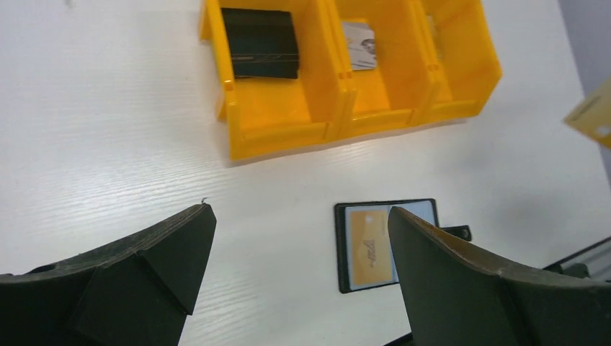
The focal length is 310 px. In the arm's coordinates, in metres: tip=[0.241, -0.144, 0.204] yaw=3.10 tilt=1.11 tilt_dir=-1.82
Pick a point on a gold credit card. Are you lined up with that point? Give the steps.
Gold credit card: at (372, 257)
Going straight down, the gripper lands at: (236, 223)
Gap right in the picture ≈ 0.163 m
Gap up in the picture ≈ -0.038 m
Picture right, in the arm's axes = (cos(yaw), sin(yaw)) = (cos(3.10), sin(3.10)) = (-0.999, 0.042)
Picture up, in the arm's axes = (-sin(yaw), cos(yaw)) = (-0.042, -0.999)
Move = gap right * picture right + gap up * picture up = 0.163 * (-0.999, 0.042) + (-0.038) * (-0.042, -0.999) = (-0.161, 0.045) m
New position = tip + move = (0.241, -0.144) + (-0.161, 0.045) = (0.080, -0.099) m
Length of the move = sqrt((-0.161)^2 + 0.045^2) = 0.167 m
Lined up (within 0.02 m)? 0.167 >= 0.02, so no
